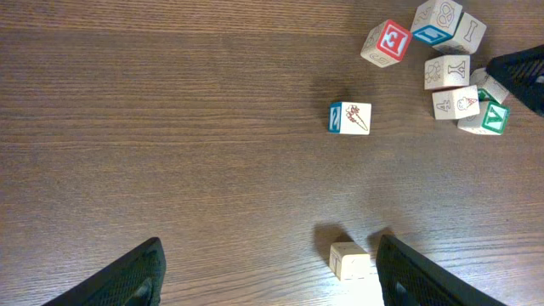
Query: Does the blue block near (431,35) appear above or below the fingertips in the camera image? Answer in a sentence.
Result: The blue block near (431,35) appears above the fingertips in the camera image.
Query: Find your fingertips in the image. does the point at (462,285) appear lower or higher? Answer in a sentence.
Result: The point at (462,285) is lower in the image.
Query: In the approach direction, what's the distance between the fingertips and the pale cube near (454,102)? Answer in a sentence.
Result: The fingertips would come level with the pale cube near (454,102) after a forward move of 20.5 cm.
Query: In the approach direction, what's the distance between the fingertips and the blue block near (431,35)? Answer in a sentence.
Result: The fingertips would come level with the blue block near (431,35) after a forward move of 23.6 cm.
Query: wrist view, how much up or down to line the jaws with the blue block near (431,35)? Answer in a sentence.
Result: Looking through the wrist camera, the vertical separation between the gripper's forward line and the blue block near (431,35) is 5.8 cm up.
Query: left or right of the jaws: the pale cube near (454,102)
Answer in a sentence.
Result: Aligning the TCP with the pale cube near (454,102) requires a shift to the right.
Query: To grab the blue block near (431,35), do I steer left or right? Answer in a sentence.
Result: Relative to my fingers, the blue block near (431,35) is on my right.
